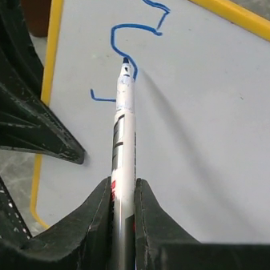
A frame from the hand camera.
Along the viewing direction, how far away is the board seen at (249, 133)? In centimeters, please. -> 16 cm.
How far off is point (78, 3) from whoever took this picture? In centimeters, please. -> 16 cm.
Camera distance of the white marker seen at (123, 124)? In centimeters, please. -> 13 cm.
